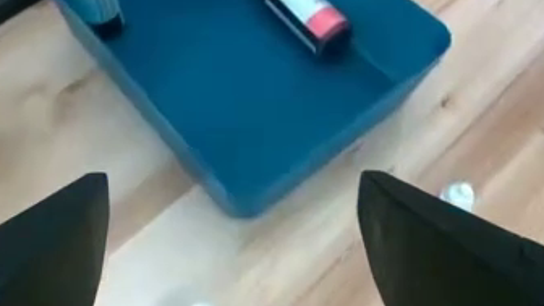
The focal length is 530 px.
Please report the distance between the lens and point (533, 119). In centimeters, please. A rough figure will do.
41

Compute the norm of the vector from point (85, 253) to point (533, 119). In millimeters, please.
394

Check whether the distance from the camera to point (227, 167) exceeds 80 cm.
No.

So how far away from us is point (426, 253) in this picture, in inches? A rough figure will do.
3

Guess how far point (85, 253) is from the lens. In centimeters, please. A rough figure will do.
9

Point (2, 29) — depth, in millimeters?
413

